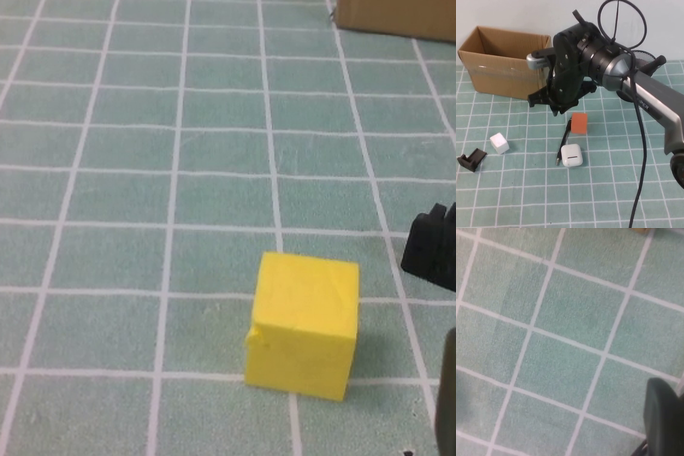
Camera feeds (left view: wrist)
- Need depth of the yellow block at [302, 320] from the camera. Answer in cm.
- The yellow block at [302, 320] sits about 23.9 centimeters away.
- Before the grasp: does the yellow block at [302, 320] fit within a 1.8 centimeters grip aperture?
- no
